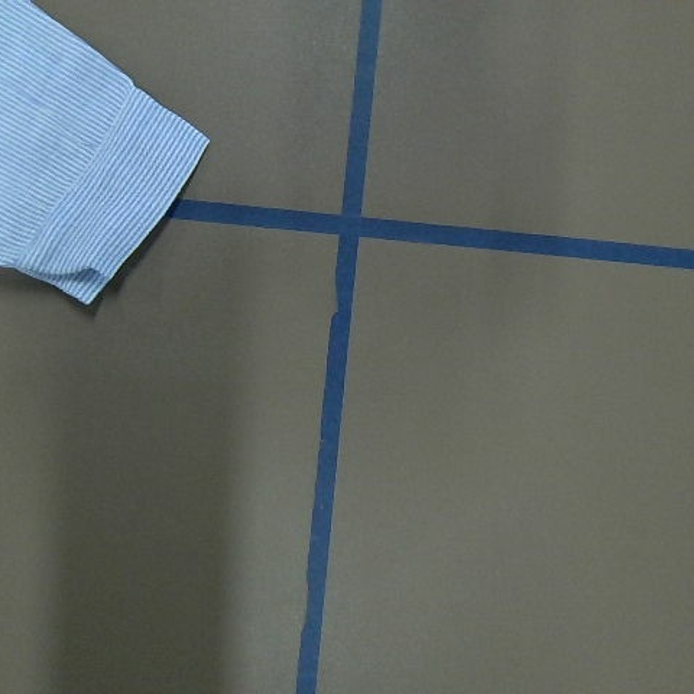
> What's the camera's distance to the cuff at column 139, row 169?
32.9 cm
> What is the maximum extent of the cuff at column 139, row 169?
10.2 cm
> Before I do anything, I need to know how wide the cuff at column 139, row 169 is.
4.3 cm
